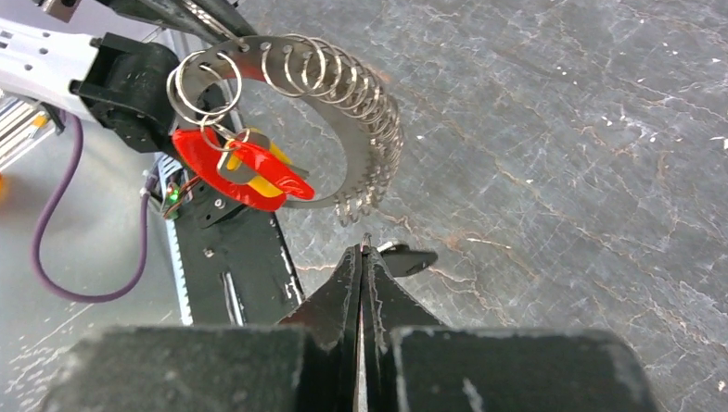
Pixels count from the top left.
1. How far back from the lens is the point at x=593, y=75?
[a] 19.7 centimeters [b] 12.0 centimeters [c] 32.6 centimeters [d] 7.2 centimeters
c
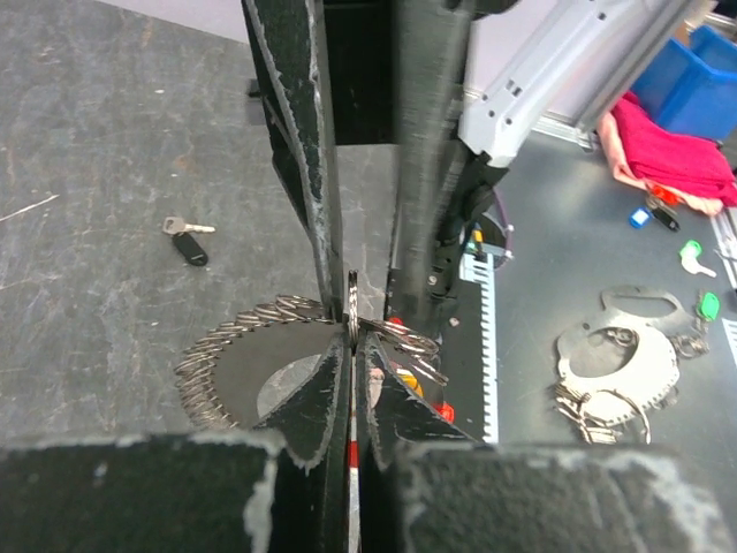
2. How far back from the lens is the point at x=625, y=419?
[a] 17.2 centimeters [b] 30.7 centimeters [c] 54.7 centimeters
c
